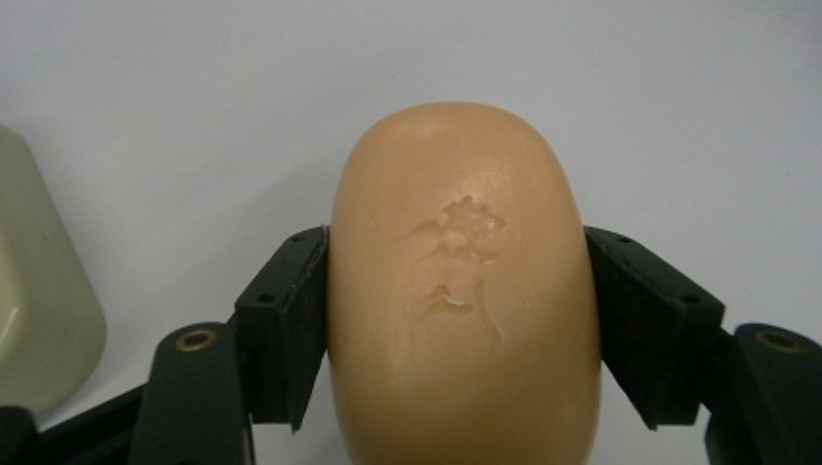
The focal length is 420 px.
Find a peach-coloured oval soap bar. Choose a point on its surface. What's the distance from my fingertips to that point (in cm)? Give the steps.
Where the fingertips would meet: pixel (447, 260), depth ≈ 11.4 cm
Peach-coloured oval soap bar: pixel (464, 336), depth ≈ 7.3 cm
Ahead = object depth - fingertip depth = 7.3 - 11.4 = -4.1 cm
Right of the fingertips ≈ 0.0 cm
Down from the fingertips ≈ 1.1 cm
Straight-line distance = √(ahead² + right² + down²) = √((-4.1)² + 0.0² + 1.1²) = 4.2 cm
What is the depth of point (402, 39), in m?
0.196
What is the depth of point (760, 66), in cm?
19.6
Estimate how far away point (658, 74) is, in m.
0.193
